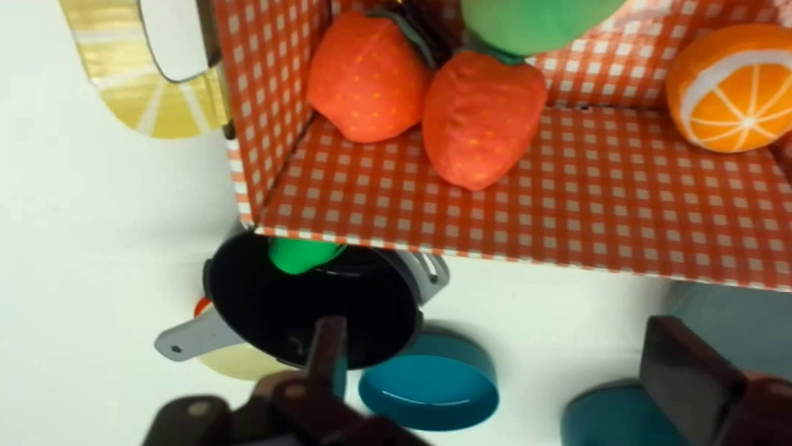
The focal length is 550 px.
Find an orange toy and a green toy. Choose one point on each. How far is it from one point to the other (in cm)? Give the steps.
Orange toy: at (744, 89), depth ≈ 22.8 cm
Green toy: at (534, 13), depth ≈ 19.9 cm
Gap in the image plane ≈ 9.6 cm
Depth gap = 22.8 - 19.9 = 2.9 cm
Straight-line distance = √(gap in the image plane² + depth gap²) = √(9.6² + 2.9²) = 10.0 cm
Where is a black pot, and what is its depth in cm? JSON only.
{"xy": [309, 308], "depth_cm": 33.9}
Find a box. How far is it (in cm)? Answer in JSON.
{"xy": [578, 195], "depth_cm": 25.3}
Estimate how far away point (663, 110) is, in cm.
28.2
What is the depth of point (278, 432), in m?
0.11
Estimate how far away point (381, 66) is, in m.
0.23
